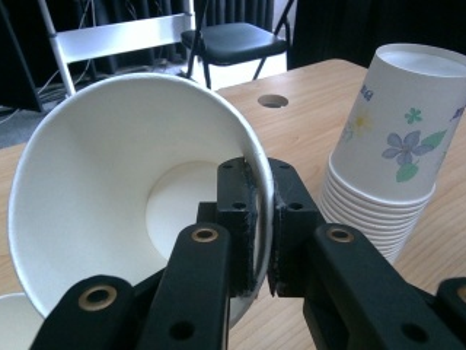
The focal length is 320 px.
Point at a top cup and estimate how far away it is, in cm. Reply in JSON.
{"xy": [391, 150], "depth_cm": 18.2}
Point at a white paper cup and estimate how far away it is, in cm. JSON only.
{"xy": [130, 145], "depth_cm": 14.5}
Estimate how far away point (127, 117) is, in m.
0.126
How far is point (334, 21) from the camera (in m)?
1.404
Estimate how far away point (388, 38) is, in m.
1.297
